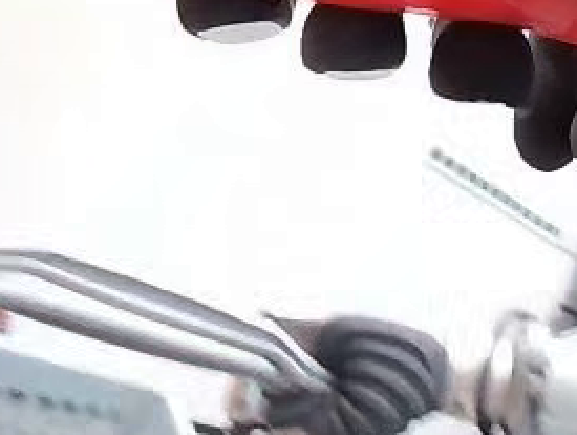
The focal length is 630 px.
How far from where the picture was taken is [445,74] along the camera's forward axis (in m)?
0.131

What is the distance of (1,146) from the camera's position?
1.425m

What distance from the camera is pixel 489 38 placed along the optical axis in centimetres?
11.9

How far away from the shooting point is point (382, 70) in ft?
0.421

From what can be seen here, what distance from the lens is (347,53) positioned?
125 millimetres

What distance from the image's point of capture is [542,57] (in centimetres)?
13.3

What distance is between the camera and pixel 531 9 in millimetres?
88

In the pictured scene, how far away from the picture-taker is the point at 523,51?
0.122m
